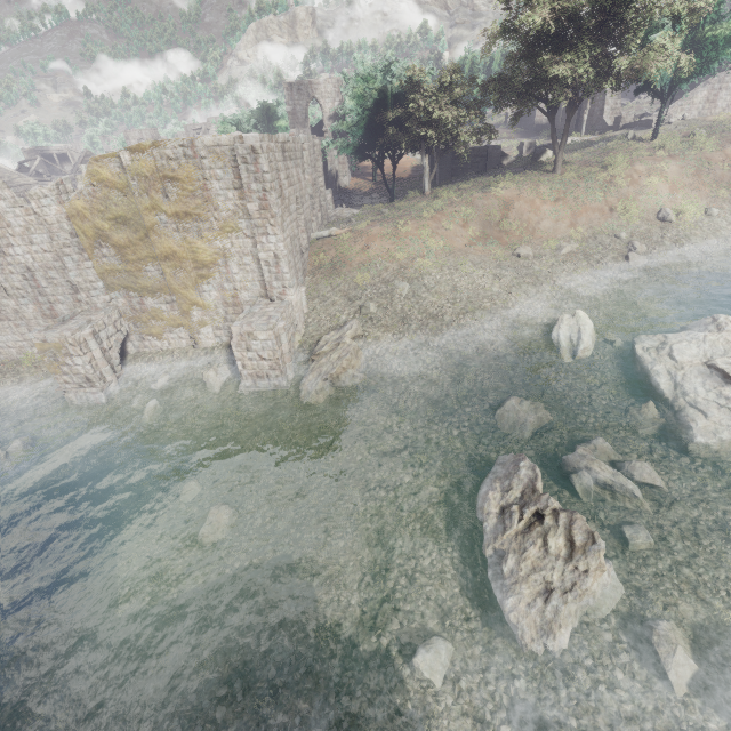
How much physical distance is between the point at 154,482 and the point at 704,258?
103 ft

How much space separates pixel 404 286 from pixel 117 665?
1877 centimetres

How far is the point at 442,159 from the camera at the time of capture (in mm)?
35750

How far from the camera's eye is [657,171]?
25.7 meters

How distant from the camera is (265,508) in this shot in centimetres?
1223

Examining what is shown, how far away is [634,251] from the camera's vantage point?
73.4 ft

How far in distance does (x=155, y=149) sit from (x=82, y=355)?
978cm

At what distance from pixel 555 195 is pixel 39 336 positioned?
3111cm

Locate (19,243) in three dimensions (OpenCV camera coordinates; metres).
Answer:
(-16.63, -5.86, 17.59)

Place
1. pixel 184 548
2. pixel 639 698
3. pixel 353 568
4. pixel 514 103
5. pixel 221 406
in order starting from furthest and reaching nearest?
pixel 514 103, pixel 221 406, pixel 184 548, pixel 353 568, pixel 639 698

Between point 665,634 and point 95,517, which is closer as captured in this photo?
point 665,634

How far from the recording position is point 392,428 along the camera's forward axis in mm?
14141

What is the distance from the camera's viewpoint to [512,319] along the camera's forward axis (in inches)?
733

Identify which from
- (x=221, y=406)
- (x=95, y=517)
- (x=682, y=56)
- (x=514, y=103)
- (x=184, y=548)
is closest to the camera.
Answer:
(x=184, y=548)

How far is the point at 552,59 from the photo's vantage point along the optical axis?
22422 mm

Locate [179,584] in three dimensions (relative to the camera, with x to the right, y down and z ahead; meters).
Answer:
(-5.43, 6.40, 10.69)

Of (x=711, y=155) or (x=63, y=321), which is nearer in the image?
(x=63, y=321)

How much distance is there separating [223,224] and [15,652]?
16179mm

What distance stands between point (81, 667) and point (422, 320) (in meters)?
17.3

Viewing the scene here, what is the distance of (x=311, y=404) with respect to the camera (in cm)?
1588

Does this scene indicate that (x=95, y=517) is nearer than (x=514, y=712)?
No

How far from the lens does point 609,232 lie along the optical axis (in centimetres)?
2388

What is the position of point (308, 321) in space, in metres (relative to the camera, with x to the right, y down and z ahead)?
(-3.11, -2.42, 20.09)
